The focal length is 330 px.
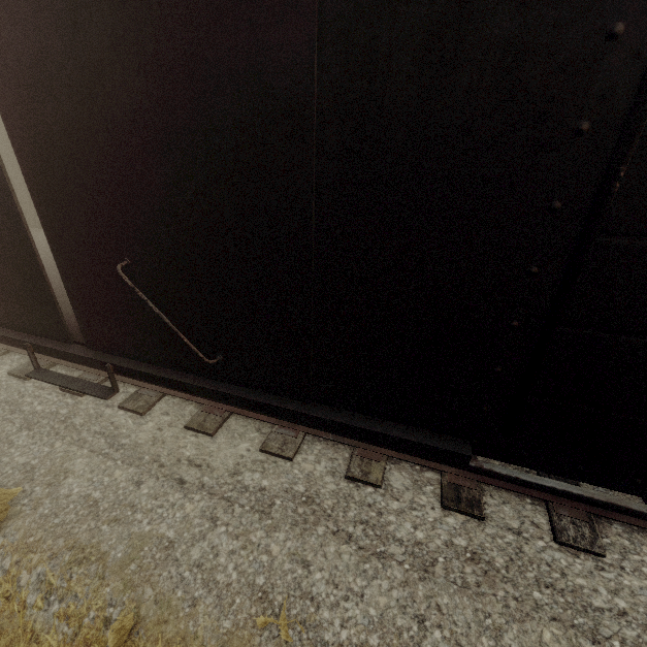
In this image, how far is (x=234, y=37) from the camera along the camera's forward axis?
67.6 inches

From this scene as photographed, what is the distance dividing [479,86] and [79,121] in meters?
2.46

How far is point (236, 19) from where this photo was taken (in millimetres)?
1678

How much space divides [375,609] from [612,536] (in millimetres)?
2353

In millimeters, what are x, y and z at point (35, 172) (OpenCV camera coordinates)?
(-2210, -1154, 2524)

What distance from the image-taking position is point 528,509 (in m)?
3.31

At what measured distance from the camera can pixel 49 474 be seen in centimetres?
364

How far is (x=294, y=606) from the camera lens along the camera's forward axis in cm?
269

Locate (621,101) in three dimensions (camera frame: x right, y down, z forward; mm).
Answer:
(1268, -943, 1414)

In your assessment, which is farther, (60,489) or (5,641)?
(60,489)

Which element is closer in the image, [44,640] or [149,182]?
[149,182]

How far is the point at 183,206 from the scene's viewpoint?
7.43 ft

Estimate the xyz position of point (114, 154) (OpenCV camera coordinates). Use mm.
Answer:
(-1427, -1151, 2243)

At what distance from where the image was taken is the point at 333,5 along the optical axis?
1.56 metres

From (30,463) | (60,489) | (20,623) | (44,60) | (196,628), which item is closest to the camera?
(44,60)

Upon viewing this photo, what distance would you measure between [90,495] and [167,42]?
4.05 metres

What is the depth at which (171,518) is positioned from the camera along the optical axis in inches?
128

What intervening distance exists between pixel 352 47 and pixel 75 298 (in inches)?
120

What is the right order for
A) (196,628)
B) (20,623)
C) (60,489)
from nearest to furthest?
(196,628) → (20,623) → (60,489)

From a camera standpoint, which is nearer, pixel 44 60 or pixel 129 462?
pixel 44 60

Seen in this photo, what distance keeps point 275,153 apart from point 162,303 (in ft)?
5.16

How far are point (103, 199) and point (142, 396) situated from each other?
2.92 meters

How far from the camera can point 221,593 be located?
108 inches
